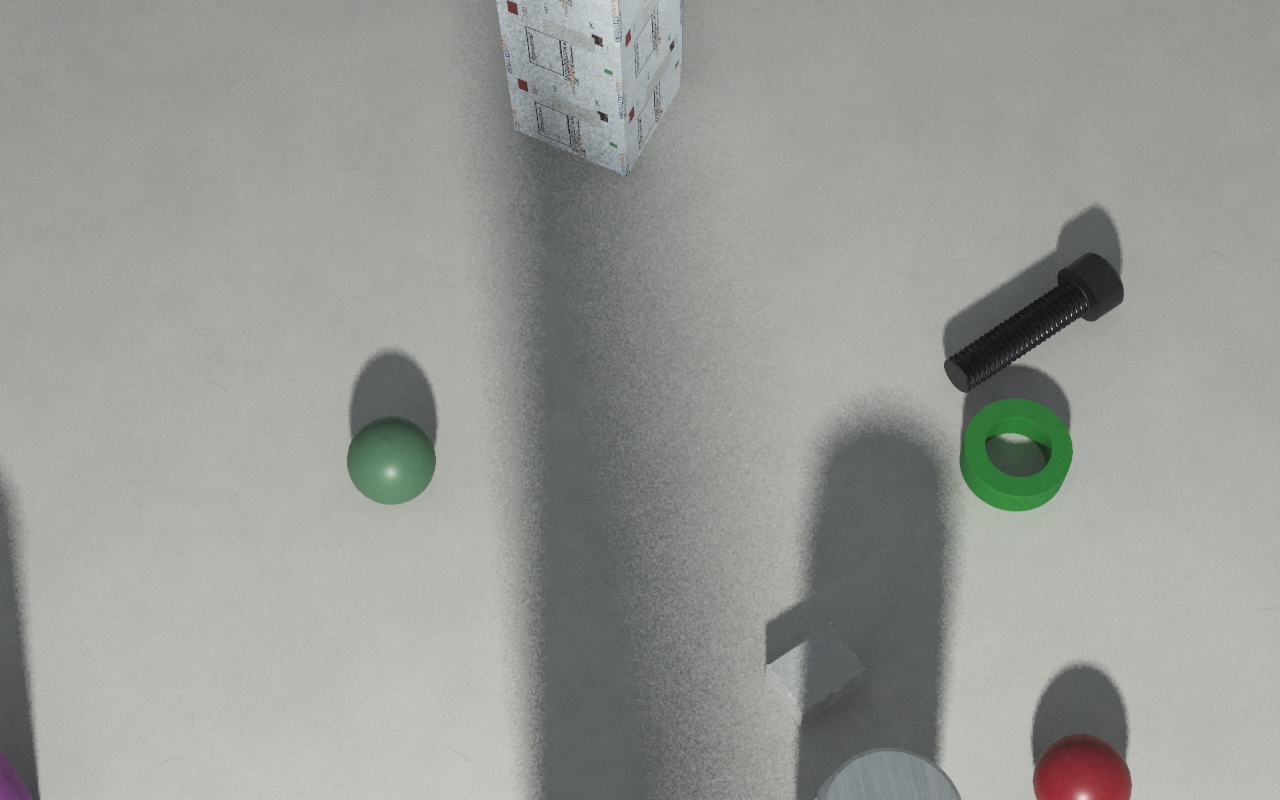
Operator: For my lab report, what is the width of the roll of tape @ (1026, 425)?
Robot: 5.2 centimeters.
